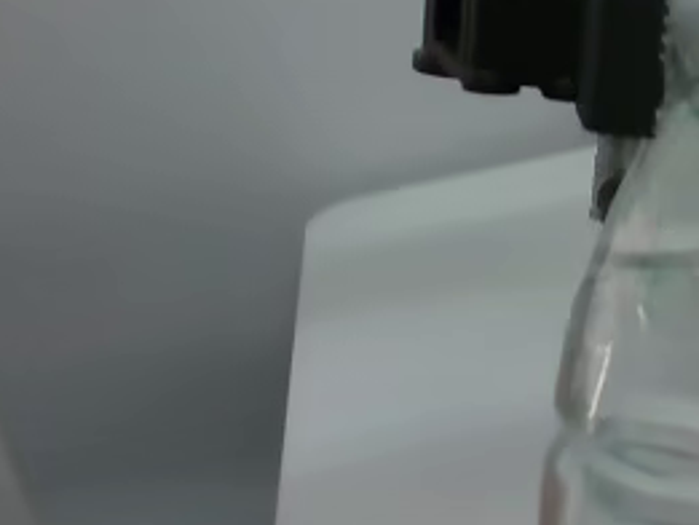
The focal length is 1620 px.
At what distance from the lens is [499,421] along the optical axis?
632 millimetres

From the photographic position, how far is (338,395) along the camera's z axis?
0.681 metres

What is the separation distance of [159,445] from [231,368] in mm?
66

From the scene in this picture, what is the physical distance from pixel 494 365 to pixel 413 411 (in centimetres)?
4.2

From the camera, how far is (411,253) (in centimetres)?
78.9

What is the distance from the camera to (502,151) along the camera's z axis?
0.868m

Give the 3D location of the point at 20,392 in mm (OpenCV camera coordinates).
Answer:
(-186, 73, 932)

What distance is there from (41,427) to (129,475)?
0.058 metres

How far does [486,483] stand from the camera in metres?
0.595

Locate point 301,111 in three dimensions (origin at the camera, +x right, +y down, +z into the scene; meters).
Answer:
(-0.026, -0.080, 0.859)

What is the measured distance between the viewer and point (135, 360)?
0.922 meters

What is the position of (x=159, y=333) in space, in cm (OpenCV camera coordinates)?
(-10.6, 4.0, 91.4)

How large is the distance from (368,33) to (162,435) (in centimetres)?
26.7

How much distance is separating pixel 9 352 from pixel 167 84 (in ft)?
0.605

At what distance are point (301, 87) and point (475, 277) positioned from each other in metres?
0.167

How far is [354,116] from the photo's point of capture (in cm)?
86.1

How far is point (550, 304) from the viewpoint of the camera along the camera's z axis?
70.8 centimetres

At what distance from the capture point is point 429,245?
79.1 cm
